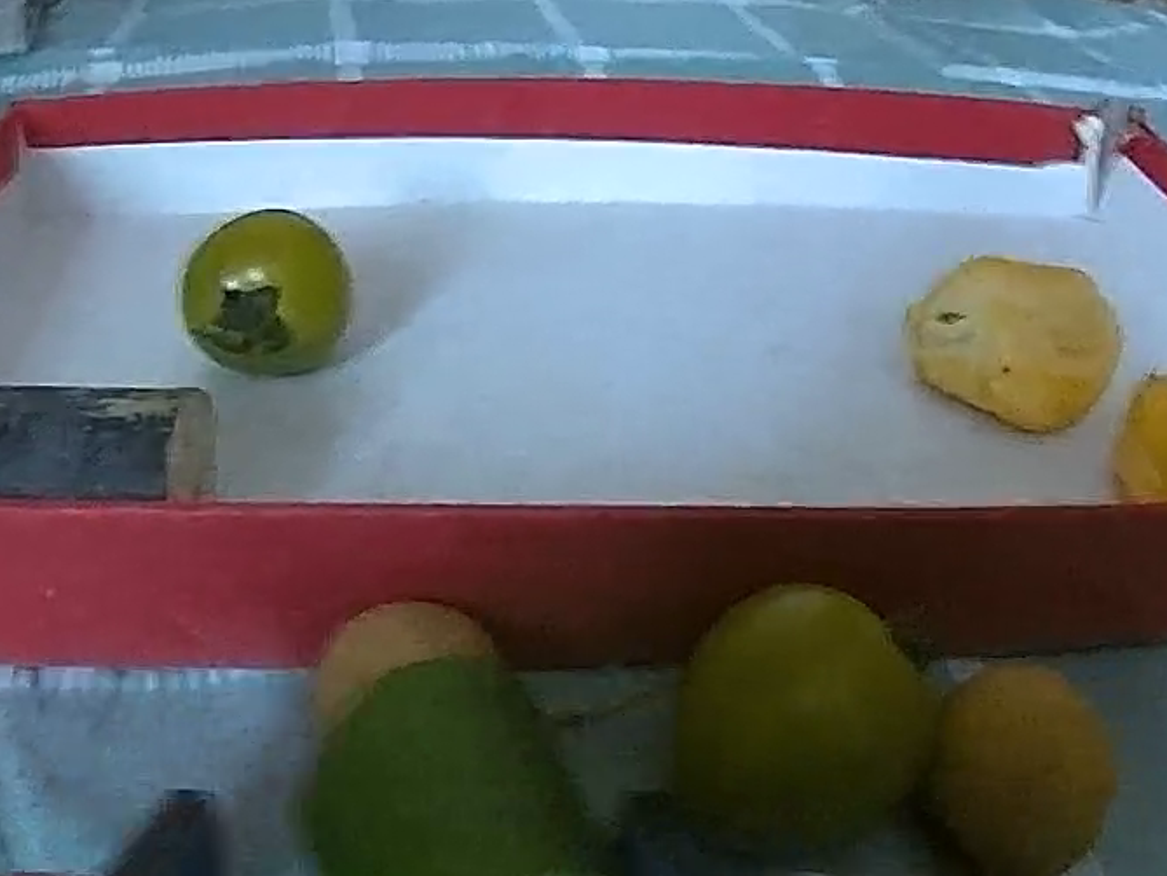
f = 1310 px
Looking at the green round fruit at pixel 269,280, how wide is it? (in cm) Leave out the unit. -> 3.3
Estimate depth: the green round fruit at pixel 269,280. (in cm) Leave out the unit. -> 25.0
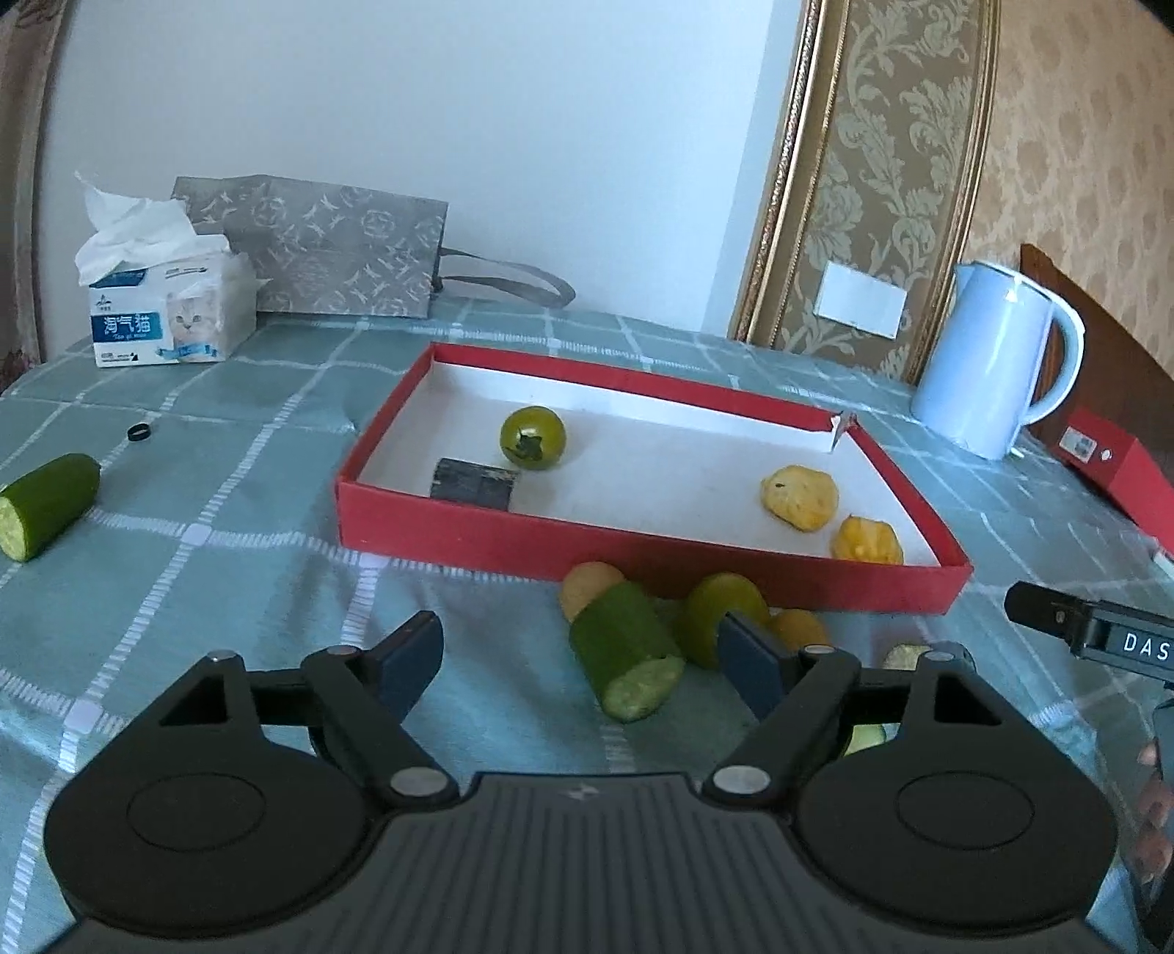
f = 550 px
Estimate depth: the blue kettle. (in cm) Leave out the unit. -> 53.8
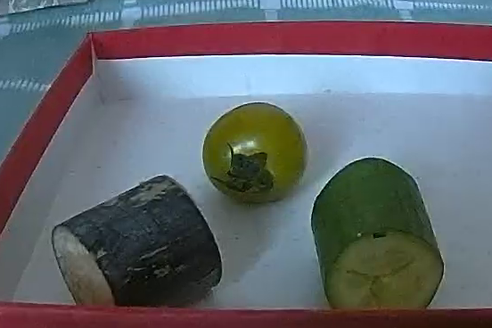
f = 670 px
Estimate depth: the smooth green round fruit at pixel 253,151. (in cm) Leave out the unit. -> 21.2
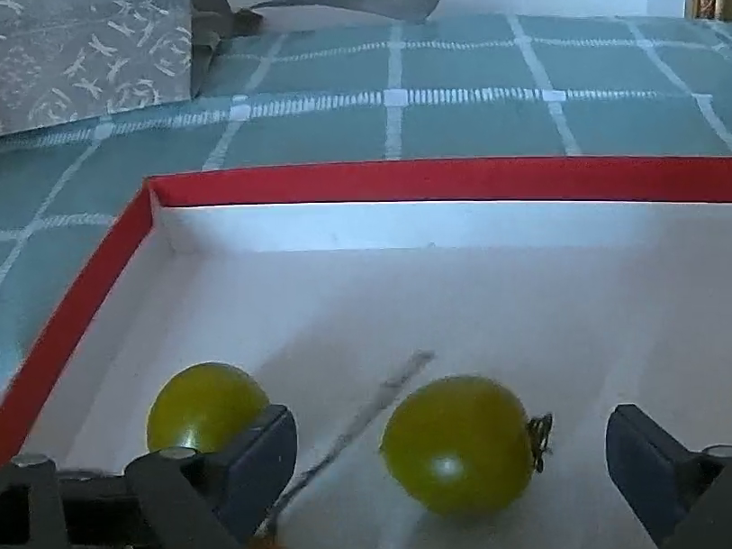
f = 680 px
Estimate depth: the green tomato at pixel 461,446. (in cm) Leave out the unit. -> 14.8
